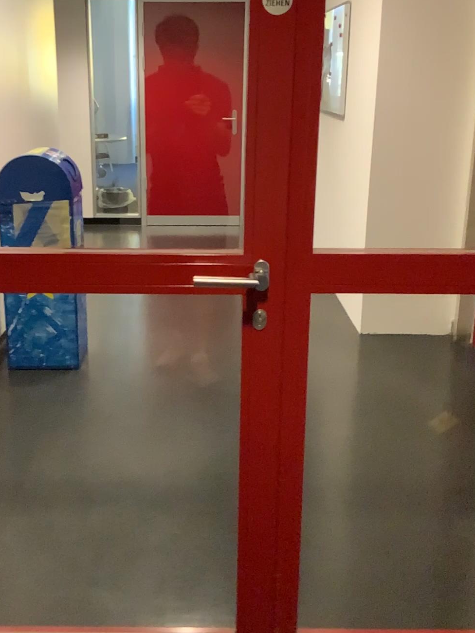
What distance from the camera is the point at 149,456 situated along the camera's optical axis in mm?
3111

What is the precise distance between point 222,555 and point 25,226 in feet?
6.55

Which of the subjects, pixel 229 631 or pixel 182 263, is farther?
pixel 229 631

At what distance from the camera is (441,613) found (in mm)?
2232

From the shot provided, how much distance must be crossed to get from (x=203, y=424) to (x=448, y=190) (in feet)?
6.62

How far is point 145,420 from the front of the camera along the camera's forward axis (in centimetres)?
343

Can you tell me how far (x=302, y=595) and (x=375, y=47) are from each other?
2.93 metres

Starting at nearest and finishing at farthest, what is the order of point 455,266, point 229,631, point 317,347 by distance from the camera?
point 455,266, point 229,631, point 317,347

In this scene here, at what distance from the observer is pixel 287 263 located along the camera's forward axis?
5.52 feet

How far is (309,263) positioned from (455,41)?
2.95 metres

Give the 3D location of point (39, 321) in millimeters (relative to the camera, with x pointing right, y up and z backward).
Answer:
(-1016, -28, -3923)

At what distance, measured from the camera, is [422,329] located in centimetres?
457

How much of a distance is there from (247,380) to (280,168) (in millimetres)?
488

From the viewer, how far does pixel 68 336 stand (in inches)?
156

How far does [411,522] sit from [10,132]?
310 centimetres

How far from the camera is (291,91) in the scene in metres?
1.57

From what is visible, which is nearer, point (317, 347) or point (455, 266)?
point (455, 266)

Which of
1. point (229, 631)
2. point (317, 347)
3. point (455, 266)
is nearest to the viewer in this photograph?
point (455, 266)

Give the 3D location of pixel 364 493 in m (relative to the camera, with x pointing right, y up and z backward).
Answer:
(0.46, -0.65, -2.89)

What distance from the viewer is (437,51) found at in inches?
163

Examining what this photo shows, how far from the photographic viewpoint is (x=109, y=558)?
2.44m

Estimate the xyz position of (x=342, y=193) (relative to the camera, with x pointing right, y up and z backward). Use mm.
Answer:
(584, 682, -4311)
